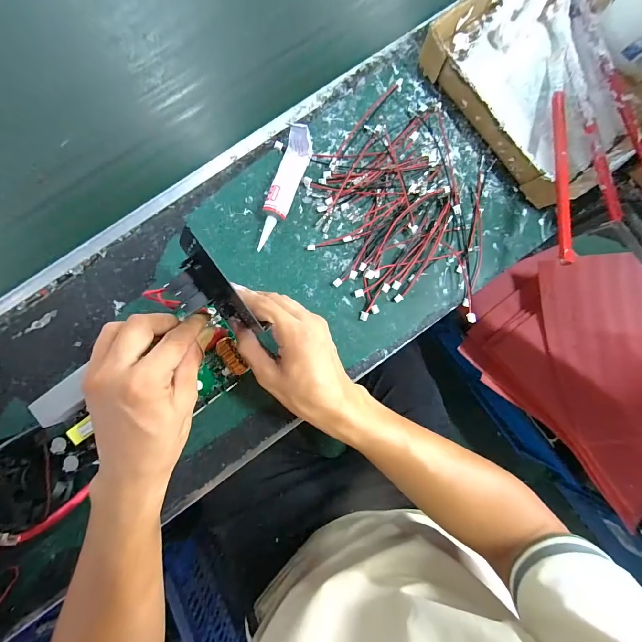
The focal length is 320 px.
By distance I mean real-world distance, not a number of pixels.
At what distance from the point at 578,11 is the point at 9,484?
761mm

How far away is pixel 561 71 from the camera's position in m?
0.361

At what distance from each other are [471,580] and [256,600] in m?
0.258

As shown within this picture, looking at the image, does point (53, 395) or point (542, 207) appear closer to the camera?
point (53, 395)

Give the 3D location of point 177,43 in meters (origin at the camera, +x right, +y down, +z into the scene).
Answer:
(-0.370, -0.715, 0.830)

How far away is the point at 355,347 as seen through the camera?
344 millimetres

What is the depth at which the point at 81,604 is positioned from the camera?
0.767 feet

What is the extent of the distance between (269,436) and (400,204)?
0.938 ft

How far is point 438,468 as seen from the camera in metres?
0.281

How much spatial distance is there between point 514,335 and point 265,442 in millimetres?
711

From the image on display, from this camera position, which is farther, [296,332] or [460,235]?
[460,235]

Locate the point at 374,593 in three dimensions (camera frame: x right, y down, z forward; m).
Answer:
(0.051, 0.259, 0.307)

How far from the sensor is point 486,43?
370 millimetres

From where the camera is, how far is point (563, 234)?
30.1cm

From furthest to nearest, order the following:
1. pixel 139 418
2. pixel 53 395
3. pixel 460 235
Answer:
pixel 460 235, pixel 53 395, pixel 139 418

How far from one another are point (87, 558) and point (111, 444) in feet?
0.301

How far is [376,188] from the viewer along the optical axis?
0.354 m

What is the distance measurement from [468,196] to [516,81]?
0.488ft

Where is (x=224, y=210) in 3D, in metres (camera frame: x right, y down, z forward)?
(-0.104, -0.120, 0.349)

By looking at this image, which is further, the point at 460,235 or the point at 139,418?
the point at 460,235

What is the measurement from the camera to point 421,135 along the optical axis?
36.3 cm

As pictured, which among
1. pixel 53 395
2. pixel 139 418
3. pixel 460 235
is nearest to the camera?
pixel 139 418

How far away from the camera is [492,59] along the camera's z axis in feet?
1.218
